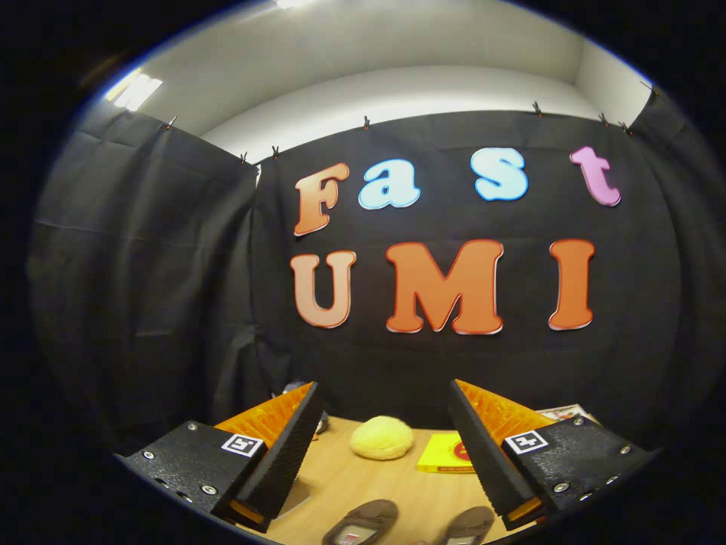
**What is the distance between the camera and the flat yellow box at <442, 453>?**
It's roughly 42.2 centimeters from the lens.

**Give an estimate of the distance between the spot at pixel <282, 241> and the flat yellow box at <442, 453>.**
About 110.6 centimeters, straight-line.

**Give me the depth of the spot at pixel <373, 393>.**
Around 79.7 centimeters.

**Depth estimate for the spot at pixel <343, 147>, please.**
About 103.0 centimeters from the camera.

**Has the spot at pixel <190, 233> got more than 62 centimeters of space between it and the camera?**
Yes

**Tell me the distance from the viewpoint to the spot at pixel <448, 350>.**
Roughly 70.2 centimeters.

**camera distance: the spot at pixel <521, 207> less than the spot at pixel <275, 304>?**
Yes

